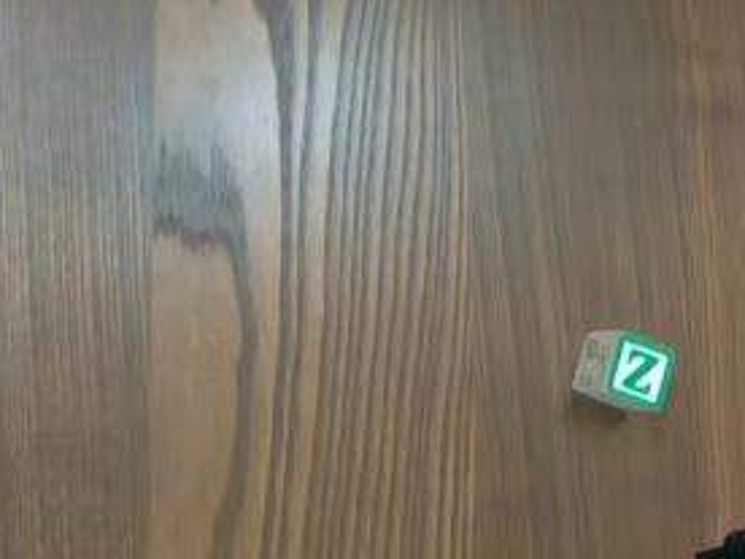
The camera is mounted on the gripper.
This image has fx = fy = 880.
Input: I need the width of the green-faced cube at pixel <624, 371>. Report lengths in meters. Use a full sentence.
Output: The width of the green-faced cube at pixel <624, 371> is 0.040 m.
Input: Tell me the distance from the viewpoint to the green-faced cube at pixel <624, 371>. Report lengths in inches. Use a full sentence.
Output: The z-distance from the camera to the green-faced cube at pixel <624, 371> is 15.7 in.
